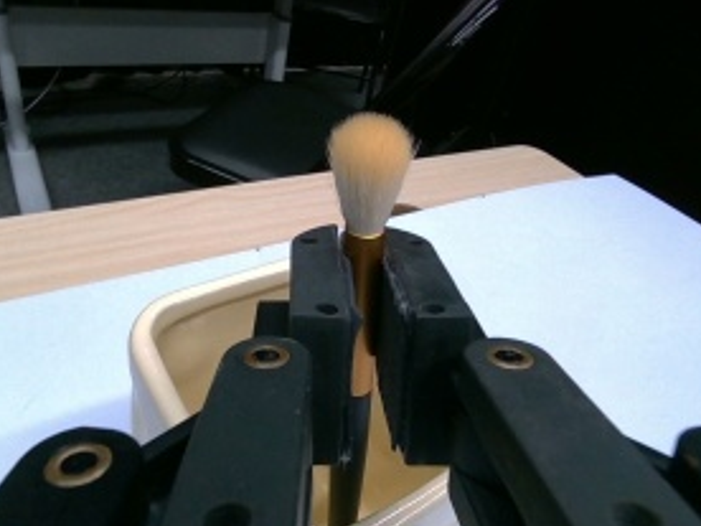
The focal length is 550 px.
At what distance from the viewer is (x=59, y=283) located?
315 millimetres

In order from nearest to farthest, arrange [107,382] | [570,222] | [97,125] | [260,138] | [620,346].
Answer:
[107,382] → [620,346] → [570,222] → [260,138] → [97,125]

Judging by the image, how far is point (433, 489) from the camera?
4.49 inches

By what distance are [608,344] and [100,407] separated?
28.9cm

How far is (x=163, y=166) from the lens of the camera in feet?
5.146

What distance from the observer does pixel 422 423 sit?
0.085 m

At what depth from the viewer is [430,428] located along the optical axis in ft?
0.281

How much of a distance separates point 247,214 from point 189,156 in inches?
19.42

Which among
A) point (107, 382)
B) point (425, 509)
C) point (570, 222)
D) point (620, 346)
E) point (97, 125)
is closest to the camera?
point (425, 509)

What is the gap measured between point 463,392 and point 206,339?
0.103 metres

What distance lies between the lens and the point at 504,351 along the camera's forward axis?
0.077 meters

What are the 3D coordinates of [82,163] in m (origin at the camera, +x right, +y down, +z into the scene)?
(-0.748, -0.277, 1.501)

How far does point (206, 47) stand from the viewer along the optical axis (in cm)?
156.1

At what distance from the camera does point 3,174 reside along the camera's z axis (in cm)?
139.4

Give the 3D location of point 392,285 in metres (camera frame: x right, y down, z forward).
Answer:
(0.007, 0.004, 0.092)

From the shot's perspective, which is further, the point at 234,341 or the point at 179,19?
the point at 179,19

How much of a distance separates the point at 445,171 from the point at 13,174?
126.2 cm

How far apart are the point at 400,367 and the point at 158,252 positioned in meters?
0.302

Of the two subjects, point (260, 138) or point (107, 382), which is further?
point (260, 138)

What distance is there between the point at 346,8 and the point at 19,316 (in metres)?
1.688

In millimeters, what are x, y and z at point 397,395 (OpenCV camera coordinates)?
(7, 21, 87)

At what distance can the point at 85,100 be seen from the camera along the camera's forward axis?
178.9cm

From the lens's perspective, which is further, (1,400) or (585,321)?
(585,321)
